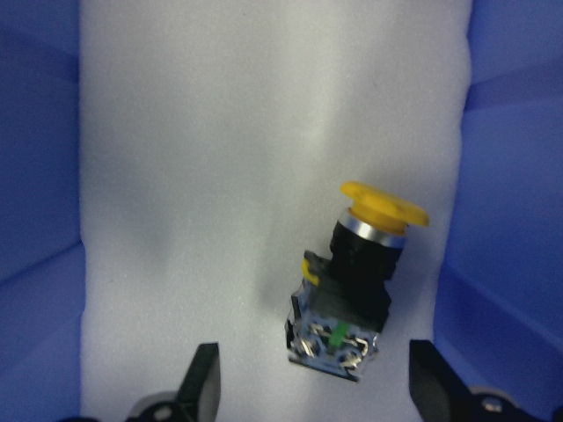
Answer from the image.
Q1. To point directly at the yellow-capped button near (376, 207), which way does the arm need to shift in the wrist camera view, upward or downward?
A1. up

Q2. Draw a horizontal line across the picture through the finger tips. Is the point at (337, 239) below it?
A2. no

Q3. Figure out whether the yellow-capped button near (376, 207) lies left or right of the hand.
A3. right

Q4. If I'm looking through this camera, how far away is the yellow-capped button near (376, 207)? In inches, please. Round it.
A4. 6

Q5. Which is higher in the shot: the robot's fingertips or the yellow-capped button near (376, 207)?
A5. the yellow-capped button near (376, 207)

